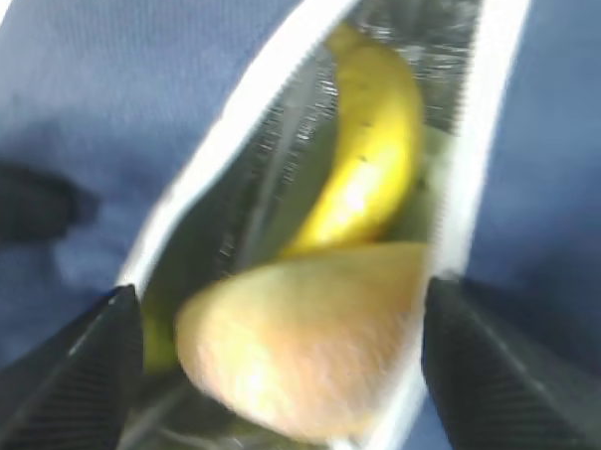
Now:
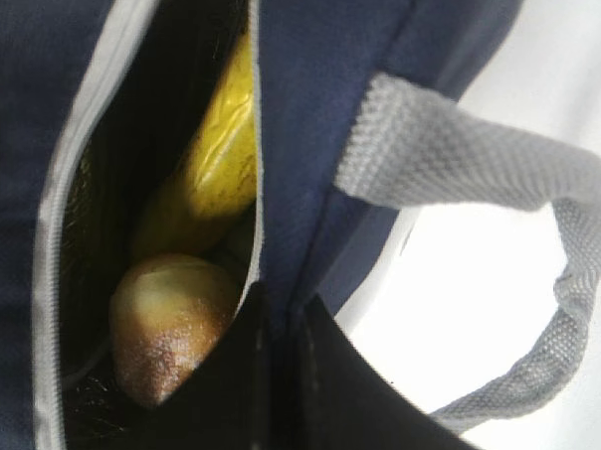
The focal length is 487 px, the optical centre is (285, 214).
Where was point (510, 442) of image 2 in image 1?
out of view
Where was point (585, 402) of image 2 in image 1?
out of view
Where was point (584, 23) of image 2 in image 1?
out of view
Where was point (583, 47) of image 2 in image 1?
out of view
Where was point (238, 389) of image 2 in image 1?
on the gripper
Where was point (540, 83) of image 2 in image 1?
out of view
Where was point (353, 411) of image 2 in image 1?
on the gripper
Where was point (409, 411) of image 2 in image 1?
on the gripper
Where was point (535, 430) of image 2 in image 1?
out of view
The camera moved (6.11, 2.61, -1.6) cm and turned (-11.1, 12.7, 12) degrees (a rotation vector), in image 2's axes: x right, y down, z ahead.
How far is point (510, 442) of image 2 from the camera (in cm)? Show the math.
Match in image 1: out of view, so can't triangulate
Depth by eye ≈ 30.2 cm
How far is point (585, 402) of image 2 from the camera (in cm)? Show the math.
Match in image 1: out of view, so can't triangulate
Depth by eye ≈ 29.3 cm
